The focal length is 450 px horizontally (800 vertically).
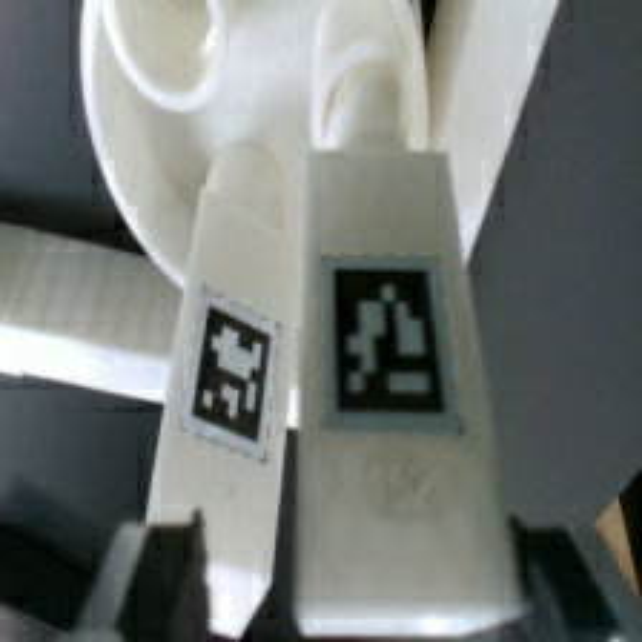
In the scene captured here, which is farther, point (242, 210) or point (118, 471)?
point (118, 471)

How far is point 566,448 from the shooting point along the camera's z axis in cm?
26.7

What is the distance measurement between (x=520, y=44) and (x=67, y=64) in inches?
5.93

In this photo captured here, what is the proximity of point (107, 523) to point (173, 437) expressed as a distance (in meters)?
0.254

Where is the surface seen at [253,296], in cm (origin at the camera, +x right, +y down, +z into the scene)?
(-2.3, -0.4, 14.7)

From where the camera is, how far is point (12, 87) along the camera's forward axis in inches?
6.61

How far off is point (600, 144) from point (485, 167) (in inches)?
2.52

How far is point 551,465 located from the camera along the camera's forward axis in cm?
27.7

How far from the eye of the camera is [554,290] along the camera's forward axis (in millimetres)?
206

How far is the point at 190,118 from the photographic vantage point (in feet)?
0.529

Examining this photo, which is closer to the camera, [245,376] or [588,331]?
[245,376]

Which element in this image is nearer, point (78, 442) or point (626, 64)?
point (626, 64)

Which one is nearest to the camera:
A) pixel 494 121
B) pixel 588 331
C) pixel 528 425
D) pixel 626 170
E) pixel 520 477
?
pixel 494 121

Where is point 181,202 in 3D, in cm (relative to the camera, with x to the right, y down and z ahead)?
(-5.5, -2.4, 17.3)

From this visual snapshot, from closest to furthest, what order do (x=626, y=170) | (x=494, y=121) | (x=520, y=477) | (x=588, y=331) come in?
(x=494, y=121)
(x=626, y=170)
(x=588, y=331)
(x=520, y=477)

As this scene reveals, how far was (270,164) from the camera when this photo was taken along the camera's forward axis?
0.165 meters

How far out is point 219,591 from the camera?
133 mm

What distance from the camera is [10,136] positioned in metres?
0.178

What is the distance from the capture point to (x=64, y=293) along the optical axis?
194 millimetres

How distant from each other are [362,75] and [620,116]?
0.107 m

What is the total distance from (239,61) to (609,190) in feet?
0.474

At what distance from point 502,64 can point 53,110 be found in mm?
159

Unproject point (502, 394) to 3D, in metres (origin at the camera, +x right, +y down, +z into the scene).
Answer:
(0.095, 0.024, 0.244)
